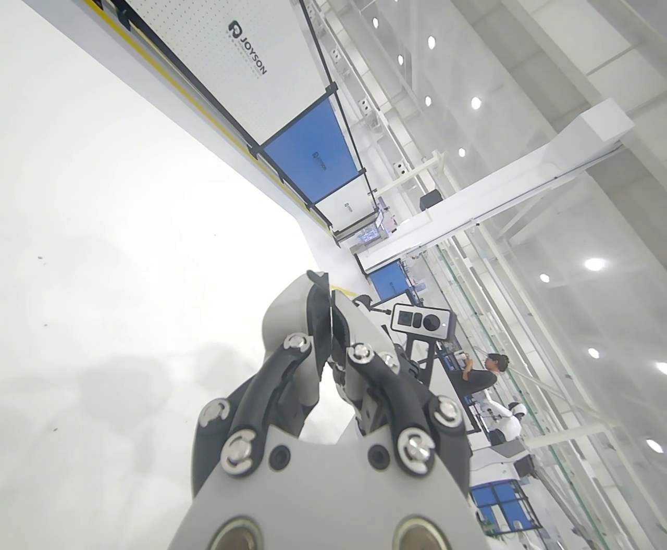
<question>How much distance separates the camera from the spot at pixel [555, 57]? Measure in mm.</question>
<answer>I'd say 2364 mm.</answer>
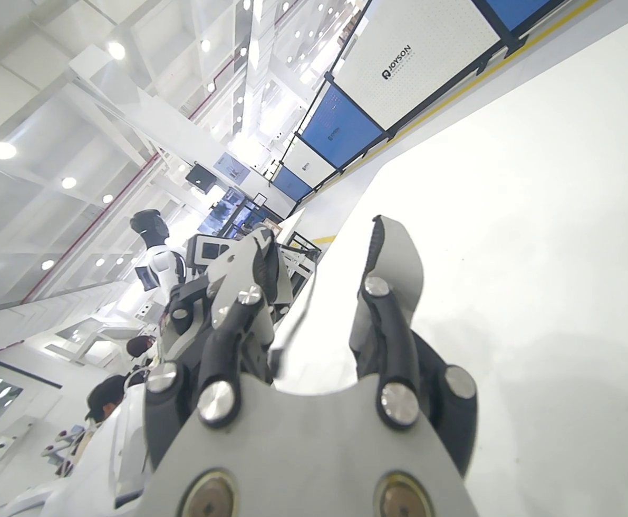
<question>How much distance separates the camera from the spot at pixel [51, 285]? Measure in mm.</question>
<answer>I'd say 5942 mm.</answer>
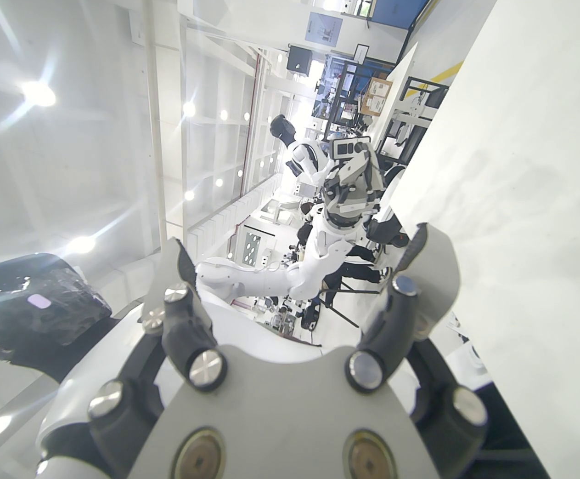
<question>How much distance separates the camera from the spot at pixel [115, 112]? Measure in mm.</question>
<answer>I'd say 3521 mm.</answer>
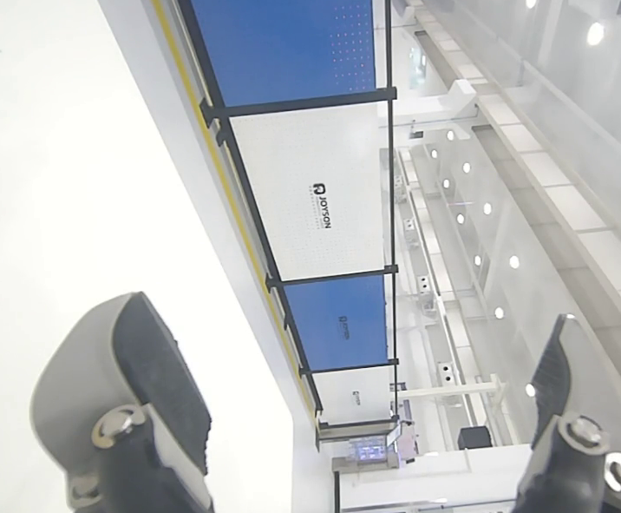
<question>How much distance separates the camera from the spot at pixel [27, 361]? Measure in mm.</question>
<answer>I'd say 255 mm.</answer>
